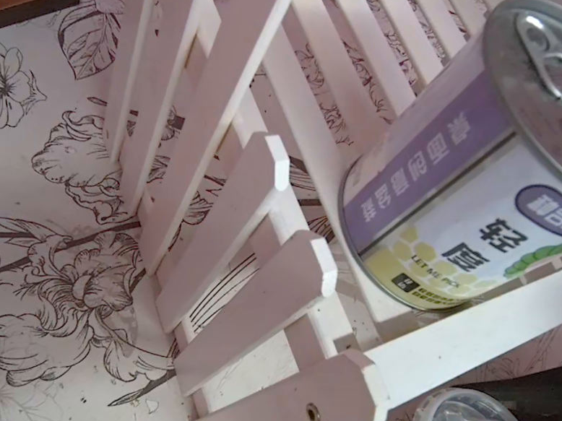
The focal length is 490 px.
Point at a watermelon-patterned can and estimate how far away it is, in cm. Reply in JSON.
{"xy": [532, 155], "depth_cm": 12.9}
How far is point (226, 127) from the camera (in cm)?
18.4
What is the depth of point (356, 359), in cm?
13.8
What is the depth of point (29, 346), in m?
0.267
